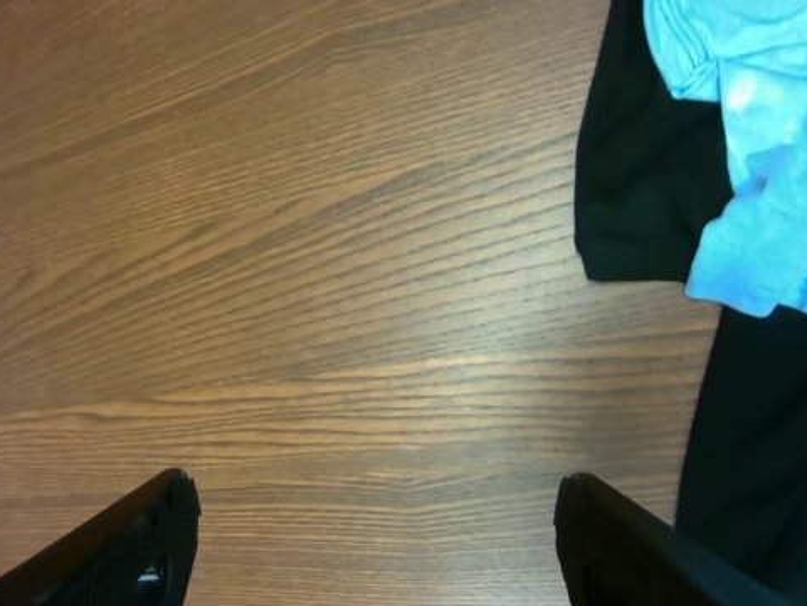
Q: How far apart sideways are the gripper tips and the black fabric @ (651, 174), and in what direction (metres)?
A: right: 0.144 metres
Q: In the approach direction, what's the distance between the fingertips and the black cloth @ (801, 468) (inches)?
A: 5.5 inches
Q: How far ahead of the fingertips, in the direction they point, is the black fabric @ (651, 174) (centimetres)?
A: 21.7 centimetres
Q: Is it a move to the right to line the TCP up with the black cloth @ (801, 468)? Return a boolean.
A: true
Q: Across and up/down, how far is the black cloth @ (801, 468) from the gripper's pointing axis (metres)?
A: right: 0.211 metres and down: 0.117 metres
